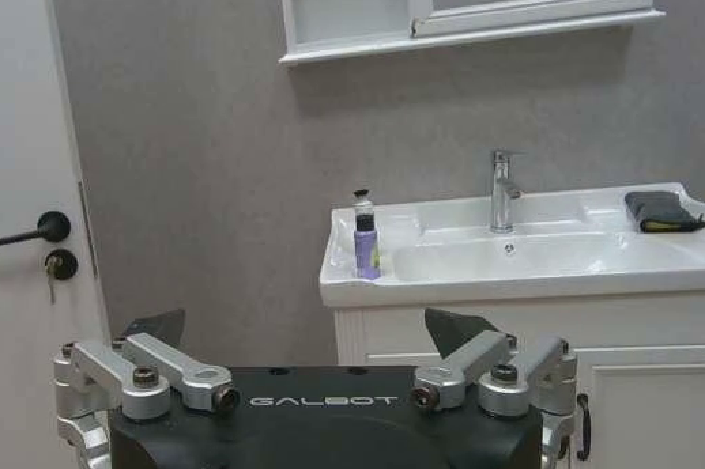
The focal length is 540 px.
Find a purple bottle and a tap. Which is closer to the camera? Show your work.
Purple bottle: at (365, 220), depth ≈ 99.3 cm
Tap: at (504, 189), depth ≈ 120.2 cm
Comparison: 99.3 < 120.2
Closer to the camera: purple bottle
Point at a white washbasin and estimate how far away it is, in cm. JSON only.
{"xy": [573, 245], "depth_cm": 115.6}
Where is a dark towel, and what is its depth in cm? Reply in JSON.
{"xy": [659, 214], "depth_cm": 109.4}
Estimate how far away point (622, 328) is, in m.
0.855
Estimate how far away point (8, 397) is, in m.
0.926
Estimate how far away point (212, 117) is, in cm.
136.2
